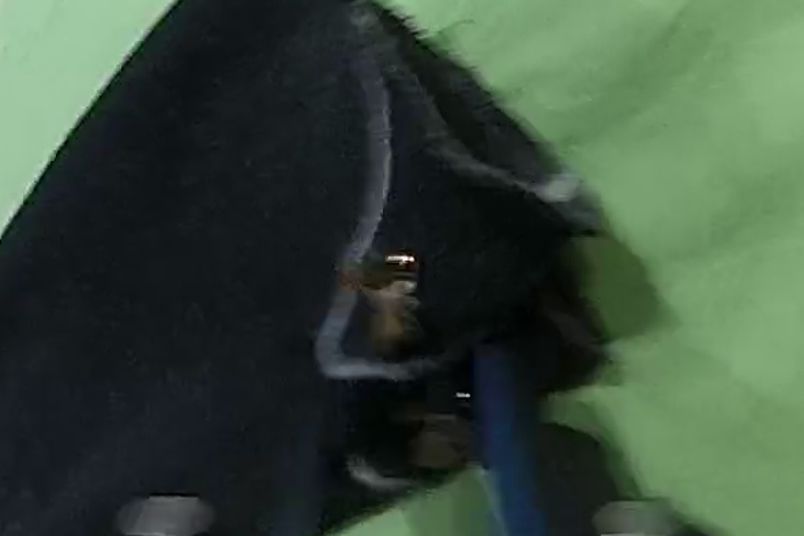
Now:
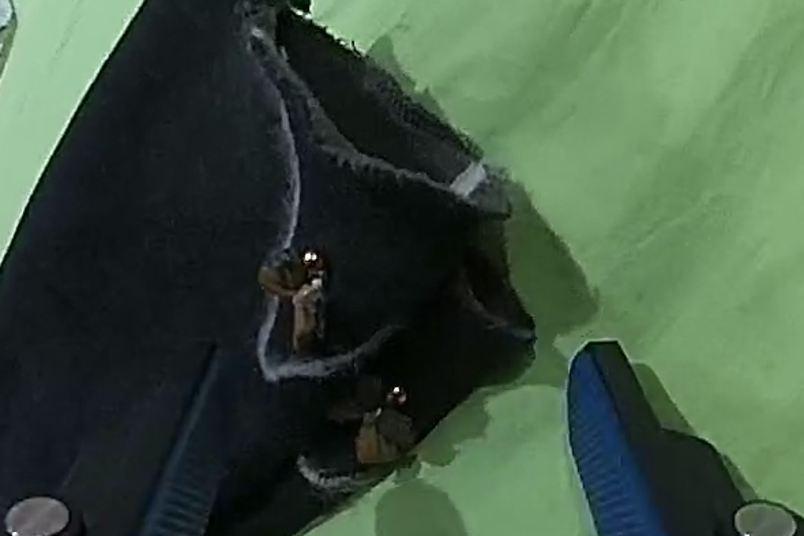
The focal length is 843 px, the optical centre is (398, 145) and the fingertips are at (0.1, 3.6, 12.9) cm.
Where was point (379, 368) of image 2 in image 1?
[457, 373]
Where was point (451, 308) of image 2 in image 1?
[531, 317]
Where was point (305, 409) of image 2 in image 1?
[365, 409]
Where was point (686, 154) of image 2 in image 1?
[775, 185]
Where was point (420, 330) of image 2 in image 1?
[498, 337]
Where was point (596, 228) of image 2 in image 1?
[679, 247]
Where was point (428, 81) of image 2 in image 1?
[497, 79]
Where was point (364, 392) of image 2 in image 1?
[433, 395]
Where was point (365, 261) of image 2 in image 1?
[458, 266]
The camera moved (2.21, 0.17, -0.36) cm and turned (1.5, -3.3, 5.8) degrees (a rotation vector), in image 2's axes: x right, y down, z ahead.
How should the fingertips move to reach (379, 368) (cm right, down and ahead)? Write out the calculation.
Same point in image 1: (457, 373)
Lens distortion: small
Corrected for the turn = (457, 373) rotated by (-1.5, 3.3, -5.8) degrees = (531, 389)
Disparity in x = 531 - 379 = 152 px
Pixels from centre = 531 - 398 = 133 px
Depth = (focal length * move right - pixels from centre * move ahead) / disparity = (843 * 2.21 - 133 * (-0.36)) / 152 = (1863.03 - (-47.88)) / 152 = 1910.91 / 152 = 12.6 cm
Right of the camera = (x - centre x) * depth / focal length = (379 - 398) * 12.6 / 843 = -0.3 cm
Down from the camera = (y - centre y) * depth / focal length = (368 - 145) * 12.6 / 843 = 3.3 cm
From the fingertips = (right, down, depth) - fingertips = (-0.3, 3.3, 12.6) - (0.1, 3.6, 12.9) = (-0.4, -0.3, -0.3) cm
Would the fingertips close on that exact spot? yes
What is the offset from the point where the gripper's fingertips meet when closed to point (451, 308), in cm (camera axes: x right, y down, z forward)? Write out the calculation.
Same point in image 1: (531, 317)
Lens distortion: small
Corrected for the turn = (531, 317) rotated by (-1.5, 3.3, -5.8) degrees = (600, 325)
Disparity in x = 600 - 451 = 149 px
Pixels from centre = 600 - 398 = 202 px
Depth = (focal length * move right - pixels from centre * move ahead) / disparity = (843 * 2.21 - 202 * (-0.36)) / 149 = (1863.03 - (-72.72)) / 149 = 1935.75 / 149 = 13.0 cm
Right of the camera = (x - centre x) * depth / focal length = (451 - 398) * 13.0 / 843 = 0.8 cm
Down from the camera = (y - centre y) * depth / focal length = (308 - 145) * 13.0 / 843 = 2.5 cm
From the fingertips = (right, down, depth) - fingertips = (0.8, 2.5, 13.0) - (0.1, 3.6, 12.9) = (0.7, -1.1, 0.1) cm
Would the fingertips close on that exact spot? maybe
